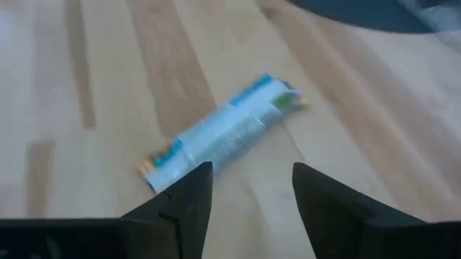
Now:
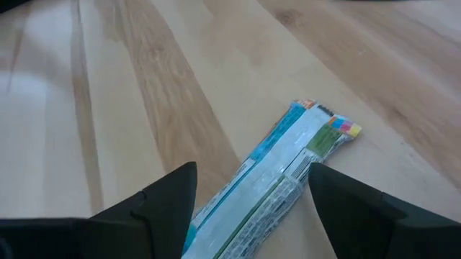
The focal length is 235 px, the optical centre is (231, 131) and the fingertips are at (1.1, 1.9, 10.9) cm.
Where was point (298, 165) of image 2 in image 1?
[263, 112]
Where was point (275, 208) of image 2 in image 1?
[244, 136]
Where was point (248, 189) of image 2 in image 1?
[225, 121]
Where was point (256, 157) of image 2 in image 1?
[233, 102]
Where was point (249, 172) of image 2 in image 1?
[228, 111]
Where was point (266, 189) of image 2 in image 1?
[239, 123]
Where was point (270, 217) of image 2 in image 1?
[240, 141]
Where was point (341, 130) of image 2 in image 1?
[296, 99]
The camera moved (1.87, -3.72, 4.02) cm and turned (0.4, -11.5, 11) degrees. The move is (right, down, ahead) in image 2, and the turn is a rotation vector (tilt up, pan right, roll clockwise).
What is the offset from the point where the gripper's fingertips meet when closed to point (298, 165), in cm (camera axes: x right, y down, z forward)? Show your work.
Match in image 1: (263, 112)
Lens distortion: small
With the camera's turn undone = (263, 112) rotated by (-0.4, 11.5, -11) degrees = (308, 102)
Shift in y = 102 − 165 = -63 px
Pixels from centre = 102 − 131 = -29 px
Depth = (focal length × move down − pixels from centre × move ahead) ÷ shift = (235 × (-3.72) − (-29) × 4.02) ÷ (-63) = (-874.2 − (-116.58)) ÷ (-63) = -757.62 ÷ (-63) = 12.0 cm
Right of the camera = (x − centre x) × depth ÷ focal length = (298 − 231) × 12.0 ÷ 235 = 3.4 cm
Down from the camera = (y − centre y) × depth ÷ focal length = (165 − 131) × 12.0 ÷ 235 = 1.7 cm
Offset = (right, down, depth) − fingertips = (3.4, 1.7, 12.0) − (1.1, 1.9, 10.9) = (2.3, -0.2, 1.1) cm
Between the fingers? maybe
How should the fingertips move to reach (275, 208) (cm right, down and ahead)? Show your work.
Match in image 1: (244, 136)
Lens distortion: small
With the camera's turn undone = (244, 136) rotated by (-0.4, 11.5, -11) degrees = (293, 131)
Shift in y = 131 − 208 = -77 px
Pixels from centre = 131 − 131 = 0 px
Depth = (focal length × move down − pixels from centre × move ahead) ÷ shift = (235 × (-3.72) − 0 × 4.02) ÷ (-77) = (-874.2 − 0) ÷ (-77) = -874.2 ÷ (-77) = 11.4 cm
Right of the camera = (x − centre x) × depth ÷ focal length = (275 − 231) × 11.4 ÷ 235 = 2.1 cm
Down from the camera = (y − centre y) × depth ÷ focal length = (208 − 131) × 11.4 ÷ 235 = 3.7 cm
Offset = (right, down, depth) − fingertips = (2.1, 3.7, 11.4) − (1.1, 1.9, 10.9) = (1.0, 1.8, 0.5) cm
Between the fingers? no
